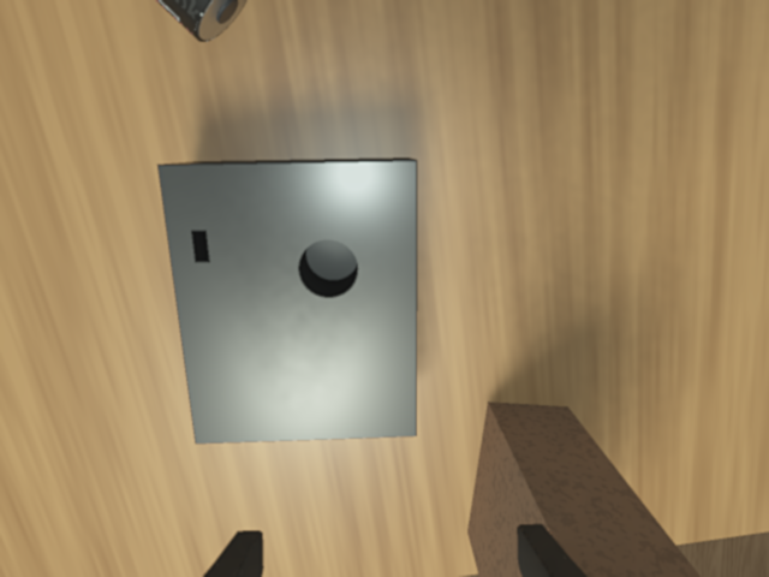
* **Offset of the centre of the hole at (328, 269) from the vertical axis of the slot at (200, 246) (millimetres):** 40
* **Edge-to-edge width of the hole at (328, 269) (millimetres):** 19
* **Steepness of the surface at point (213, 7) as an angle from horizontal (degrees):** 87
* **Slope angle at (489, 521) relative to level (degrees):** 90
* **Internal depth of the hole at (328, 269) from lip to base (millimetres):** 23
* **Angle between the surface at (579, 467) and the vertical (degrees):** 0
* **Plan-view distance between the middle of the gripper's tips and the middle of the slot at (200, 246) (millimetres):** 88
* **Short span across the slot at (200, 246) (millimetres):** 5
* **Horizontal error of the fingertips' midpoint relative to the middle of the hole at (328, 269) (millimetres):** 63
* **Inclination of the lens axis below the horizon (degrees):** 74
